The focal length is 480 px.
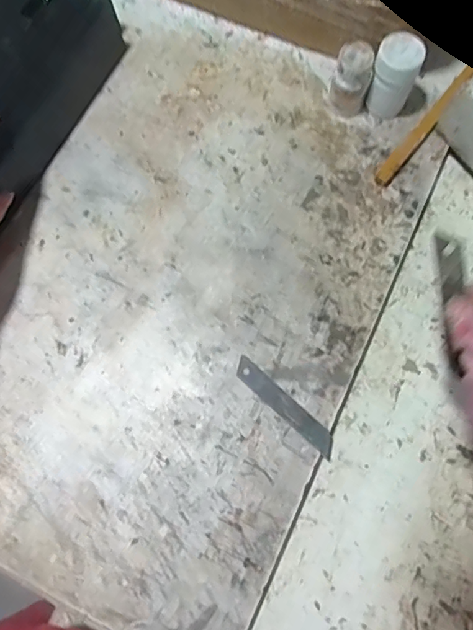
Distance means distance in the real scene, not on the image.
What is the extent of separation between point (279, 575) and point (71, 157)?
415mm

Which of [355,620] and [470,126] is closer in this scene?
[355,620]

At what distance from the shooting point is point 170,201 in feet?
1.47

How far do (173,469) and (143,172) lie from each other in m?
0.27

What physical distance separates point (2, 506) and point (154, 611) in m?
0.14

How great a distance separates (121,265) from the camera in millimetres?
433

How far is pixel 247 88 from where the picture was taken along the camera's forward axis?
0.47 meters

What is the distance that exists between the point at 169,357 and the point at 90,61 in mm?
287

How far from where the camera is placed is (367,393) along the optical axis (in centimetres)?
40.9

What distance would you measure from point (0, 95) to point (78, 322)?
0.705ft

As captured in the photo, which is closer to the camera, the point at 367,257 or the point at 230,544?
the point at 230,544

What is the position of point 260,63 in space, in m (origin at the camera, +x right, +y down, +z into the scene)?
(0.024, -0.253, 0.483)

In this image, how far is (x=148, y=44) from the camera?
1.621 feet

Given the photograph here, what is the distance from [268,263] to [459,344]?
7.35 inches

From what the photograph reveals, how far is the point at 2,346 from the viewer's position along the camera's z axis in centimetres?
42.0

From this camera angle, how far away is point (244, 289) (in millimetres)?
421

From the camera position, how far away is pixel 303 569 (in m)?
0.38

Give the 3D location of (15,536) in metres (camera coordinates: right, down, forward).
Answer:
(-0.173, 0.174, 0.378)

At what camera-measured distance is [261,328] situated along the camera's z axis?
41.0 cm

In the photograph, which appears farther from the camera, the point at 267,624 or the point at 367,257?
the point at 367,257

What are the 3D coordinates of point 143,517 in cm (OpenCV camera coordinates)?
(-7.2, 15.8, 37.5)
